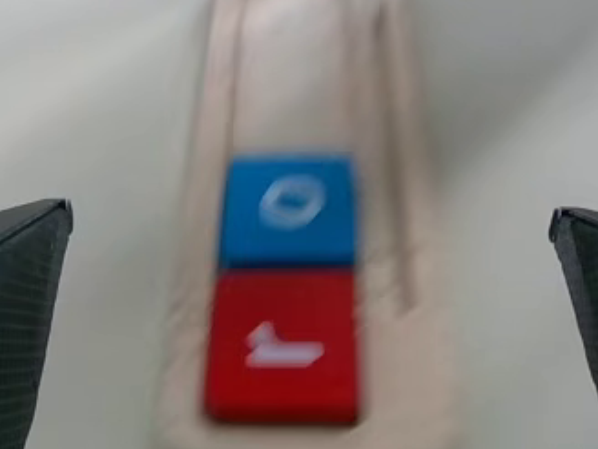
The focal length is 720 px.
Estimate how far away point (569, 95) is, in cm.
19.2
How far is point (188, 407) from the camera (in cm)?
14.3
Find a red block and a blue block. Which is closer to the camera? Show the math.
Red block: at (281, 353), depth ≈ 14.1 cm
Blue block: at (288, 207), depth ≈ 16.1 cm
Compare the depths: 14.1 < 16.1
Answer: red block
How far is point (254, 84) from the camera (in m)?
0.201
